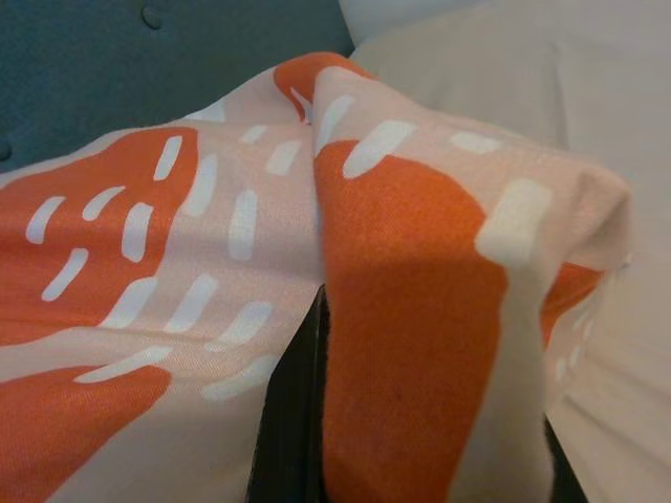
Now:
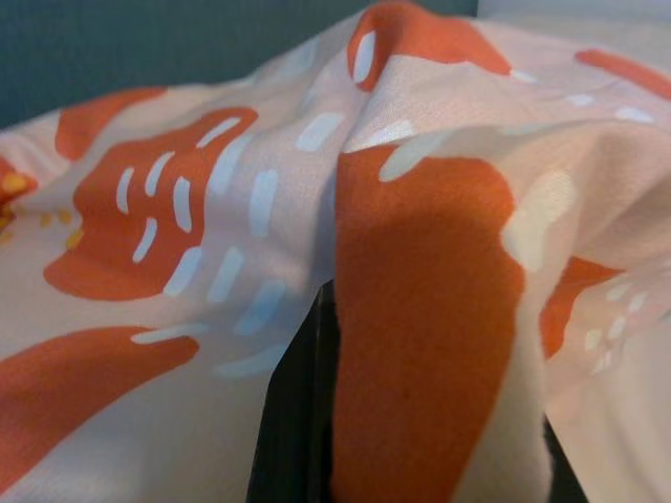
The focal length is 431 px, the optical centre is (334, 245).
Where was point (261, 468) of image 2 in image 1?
on the gripper
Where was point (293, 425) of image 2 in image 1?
on the gripper
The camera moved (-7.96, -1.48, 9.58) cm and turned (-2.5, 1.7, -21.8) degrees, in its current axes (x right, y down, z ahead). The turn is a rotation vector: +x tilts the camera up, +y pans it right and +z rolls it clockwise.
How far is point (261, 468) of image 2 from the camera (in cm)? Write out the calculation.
In image 1: it moves with the camera, so can't triangulate
Depth ≈ 6.2 cm
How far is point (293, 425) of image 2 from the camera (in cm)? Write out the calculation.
In image 1: it moves with the camera, so can't triangulate
Depth ≈ 6.5 cm
